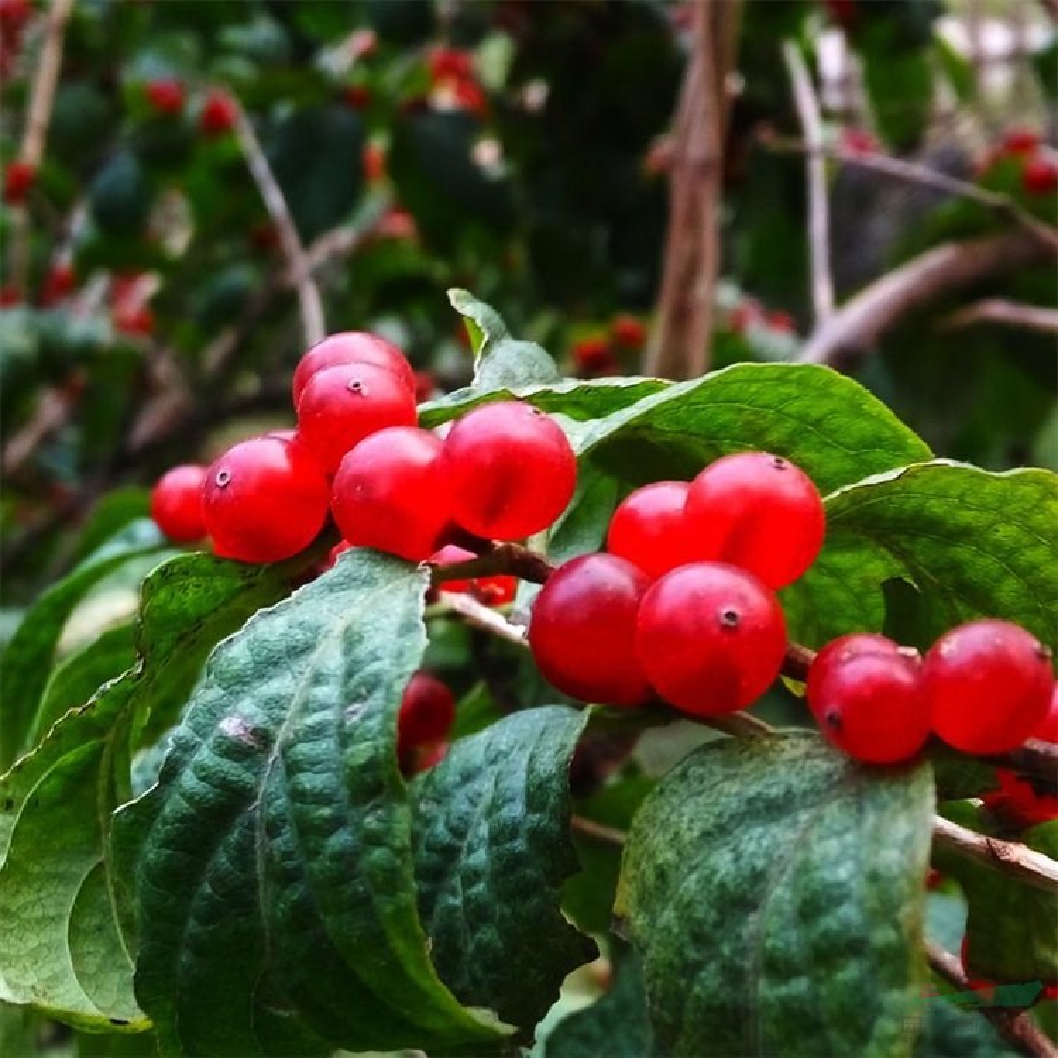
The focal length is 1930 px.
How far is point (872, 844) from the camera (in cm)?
8.6
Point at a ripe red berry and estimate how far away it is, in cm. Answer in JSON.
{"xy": [710, 638], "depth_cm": 9.1}
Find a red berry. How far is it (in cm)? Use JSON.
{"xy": [591, 629], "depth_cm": 9.7}
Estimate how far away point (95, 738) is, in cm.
10.9
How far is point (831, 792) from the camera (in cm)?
9.0
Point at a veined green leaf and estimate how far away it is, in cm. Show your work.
Location: (500, 864)
Edge pixels: (500, 1016), (505, 717)
Size in the image = √((505 − 500)² + (1016 − 717)²) = 299 px
Real size ≈ 1.6 cm
Distance = focal length × real size / size in the image = 1930 × 1.6 / 299 = 10.3 cm
